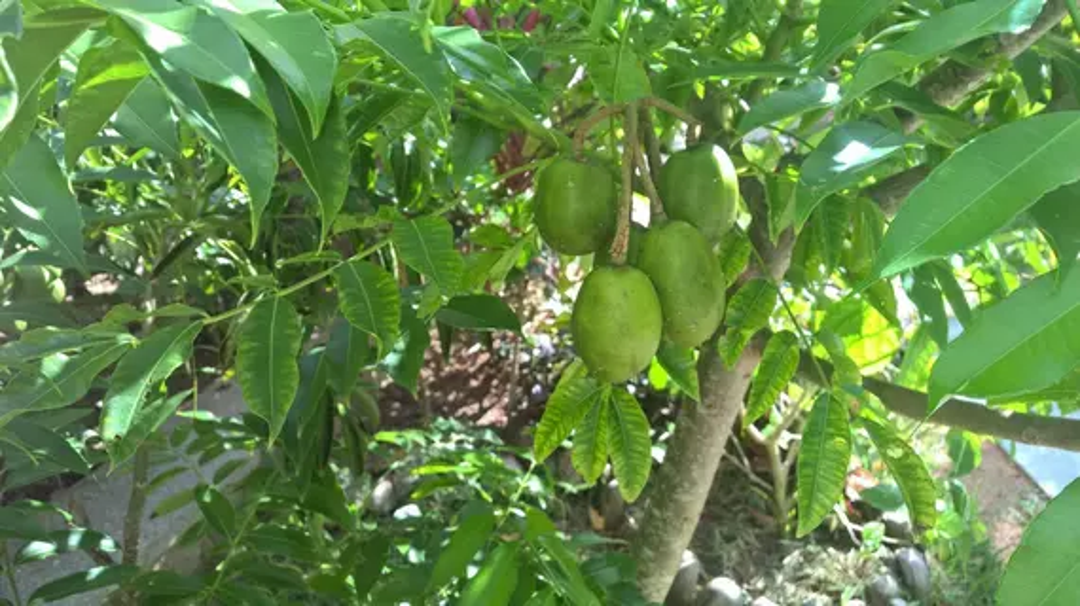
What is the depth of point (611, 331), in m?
0.792
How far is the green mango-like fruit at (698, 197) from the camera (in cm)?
87.0
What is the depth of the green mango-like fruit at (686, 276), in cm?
82.1
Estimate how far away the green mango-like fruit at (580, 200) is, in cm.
85.8
